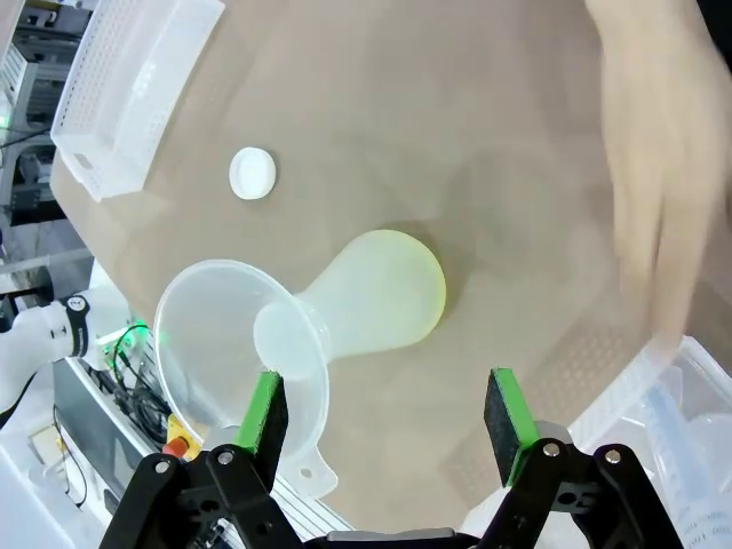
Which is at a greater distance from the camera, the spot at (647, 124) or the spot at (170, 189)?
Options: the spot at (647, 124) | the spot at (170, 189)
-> the spot at (170, 189)
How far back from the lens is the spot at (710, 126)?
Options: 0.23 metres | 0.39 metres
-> 0.23 metres
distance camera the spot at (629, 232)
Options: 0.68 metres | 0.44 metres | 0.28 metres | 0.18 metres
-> 0.28 metres
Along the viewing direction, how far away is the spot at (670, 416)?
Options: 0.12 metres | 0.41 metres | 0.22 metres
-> 0.22 metres
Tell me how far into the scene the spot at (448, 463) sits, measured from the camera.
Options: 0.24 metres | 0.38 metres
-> 0.38 metres
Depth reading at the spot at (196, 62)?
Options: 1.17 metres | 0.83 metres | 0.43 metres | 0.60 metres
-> 0.43 metres
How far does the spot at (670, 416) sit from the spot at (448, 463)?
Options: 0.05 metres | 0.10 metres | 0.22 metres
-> 0.22 metres
